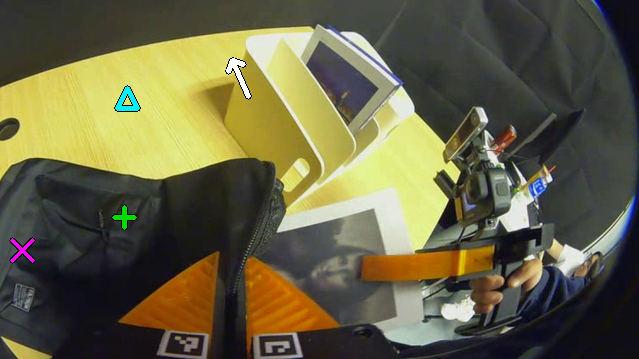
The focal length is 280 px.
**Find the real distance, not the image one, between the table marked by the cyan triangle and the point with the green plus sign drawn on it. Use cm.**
29.1 cm

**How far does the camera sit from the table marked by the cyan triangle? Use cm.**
39.2 cm

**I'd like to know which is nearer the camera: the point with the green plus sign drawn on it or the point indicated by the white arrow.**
The point with the green plus sign drawn on it

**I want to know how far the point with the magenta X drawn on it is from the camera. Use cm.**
15.8 cm

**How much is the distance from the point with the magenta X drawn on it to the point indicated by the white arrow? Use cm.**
62.1 cm

